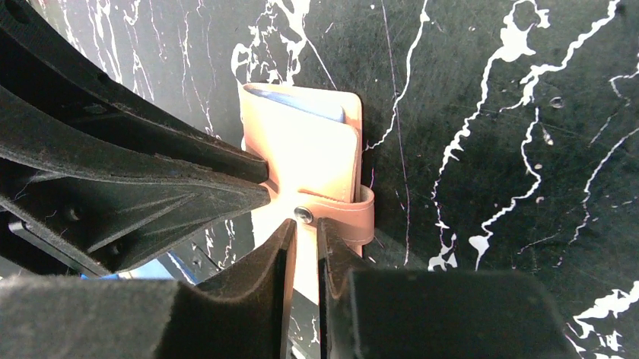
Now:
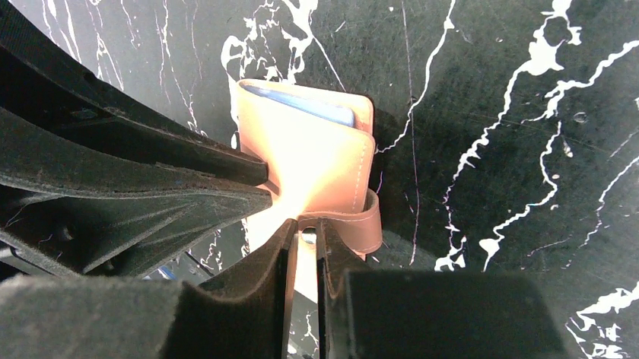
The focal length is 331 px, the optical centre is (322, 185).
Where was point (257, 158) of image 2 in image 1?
[258, 157]
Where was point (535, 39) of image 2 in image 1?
[505, 25]
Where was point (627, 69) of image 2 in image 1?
[598, 49]
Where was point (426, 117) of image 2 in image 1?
[410, 111]
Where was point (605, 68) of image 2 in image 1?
[576, 50]
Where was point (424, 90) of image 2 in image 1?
[407, 84]
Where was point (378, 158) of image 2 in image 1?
[369, 154]
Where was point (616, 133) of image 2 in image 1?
[594, 117]
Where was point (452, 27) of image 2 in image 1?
[427, 19]
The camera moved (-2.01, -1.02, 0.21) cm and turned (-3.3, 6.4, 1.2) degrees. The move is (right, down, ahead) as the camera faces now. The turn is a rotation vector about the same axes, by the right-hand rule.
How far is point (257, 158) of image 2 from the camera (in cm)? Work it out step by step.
In image 1: (258, 157)
Lens distortion: small
With the camera's turn undone = (258, 157) rotated by (3.3, -6.4, -1.2) degrees = (217, 138)
Disparity in x = 217 - 257 = -40 px
Pixels from centre = 217 - 322 = -105 px
Depth = (focal length × move right - pixels from centre × move ahead) / disparity = (331 × (-2.01) - (-105) × 0.21) / (-40) = (-665.31 - (-22.05)) / (-40) = -643.26 / (-40) = 16.1 cm
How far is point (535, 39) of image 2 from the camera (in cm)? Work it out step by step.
In image 1: (505, 25)
Lens distortion: small
With the camera's turn undone = (505, 25) rotated by (3.3, -6.4, -1.2) degrees = (460, 7)
Disparity in x = 460 - 535 = -75 px
Pixels from centre = 460 - 322 = 138 px
Depth = (focal length × move right - pixels from centre × move ahead) / disparity = (331 × (-2.01) - 138 × 0.21) / (-75) = (-665.31 - 28.98) / (-75) = -694.29 / (-75) = 9.3 cm
